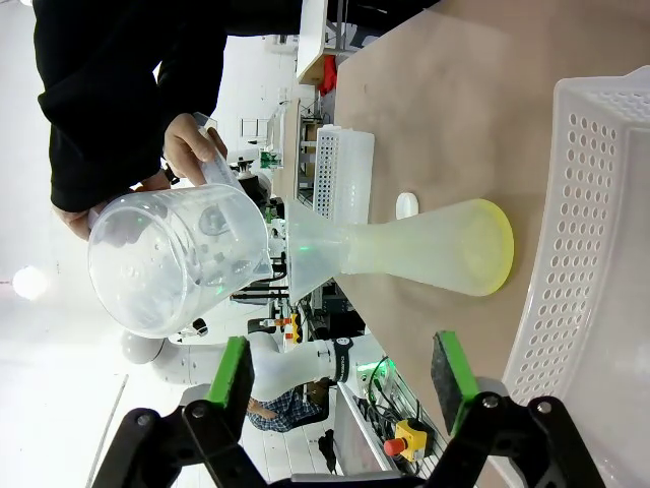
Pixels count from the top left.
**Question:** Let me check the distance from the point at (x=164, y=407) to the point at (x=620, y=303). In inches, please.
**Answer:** 137.6 in

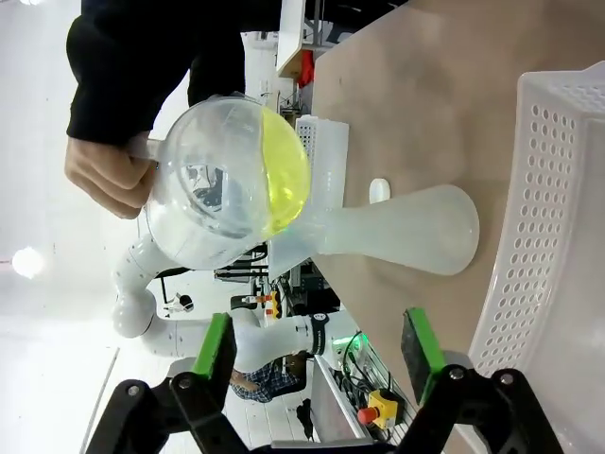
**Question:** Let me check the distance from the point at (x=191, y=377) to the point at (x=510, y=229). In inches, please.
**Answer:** 8.7 in

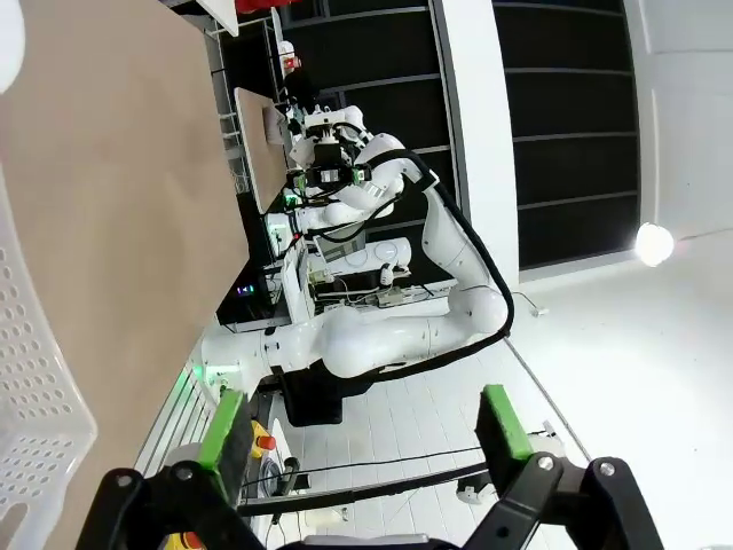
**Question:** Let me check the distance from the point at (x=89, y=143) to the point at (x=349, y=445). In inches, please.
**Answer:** 127.2 in

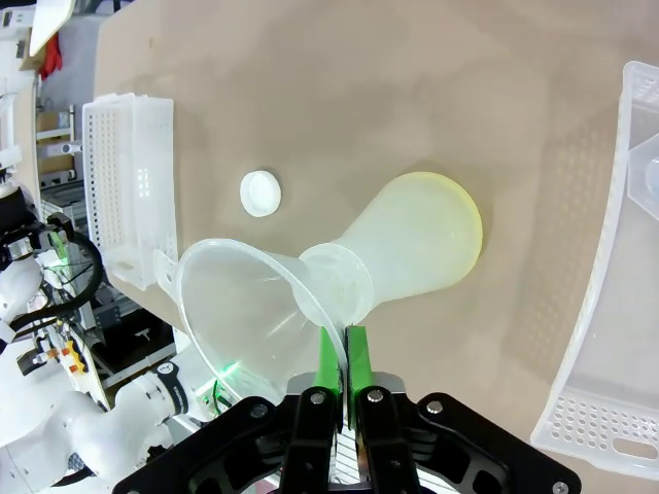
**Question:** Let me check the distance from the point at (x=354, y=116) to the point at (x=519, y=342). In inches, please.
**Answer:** 10.4 in

